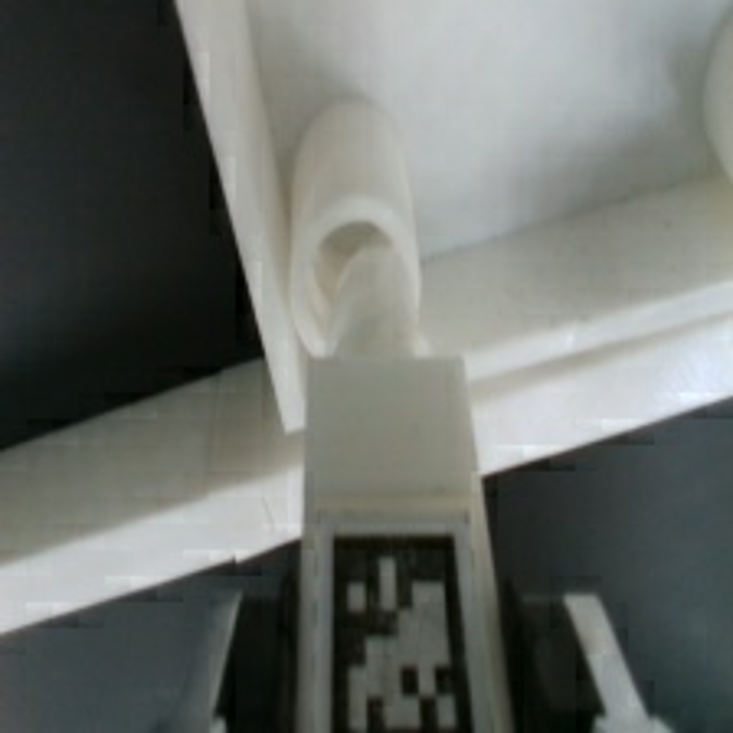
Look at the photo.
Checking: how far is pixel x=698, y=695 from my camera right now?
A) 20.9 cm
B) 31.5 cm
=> B
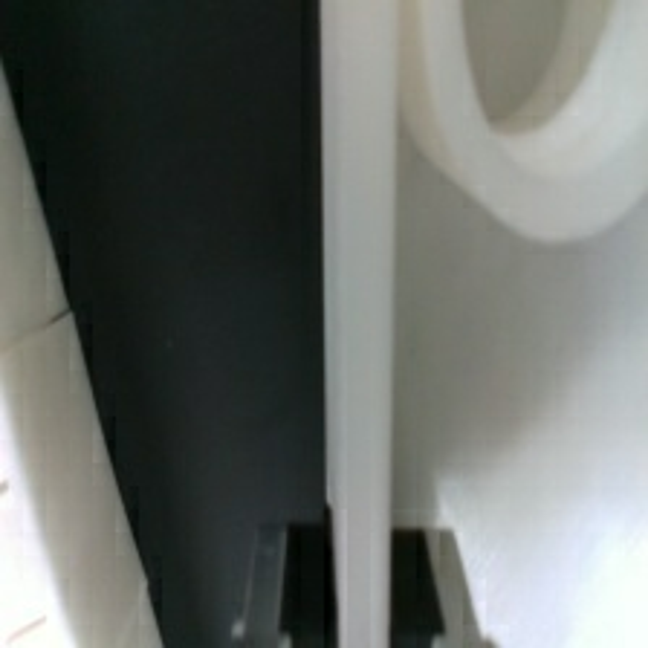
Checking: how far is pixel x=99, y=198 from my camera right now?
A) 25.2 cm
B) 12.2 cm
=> B
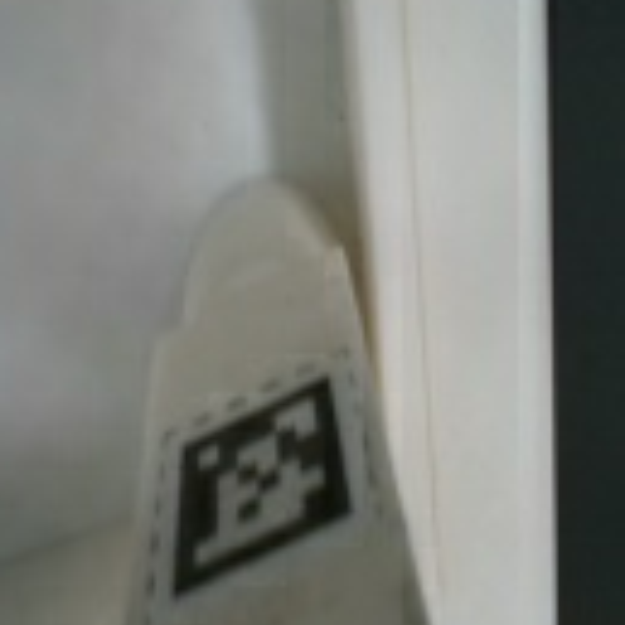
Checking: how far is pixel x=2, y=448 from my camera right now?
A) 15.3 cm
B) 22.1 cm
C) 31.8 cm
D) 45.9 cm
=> A
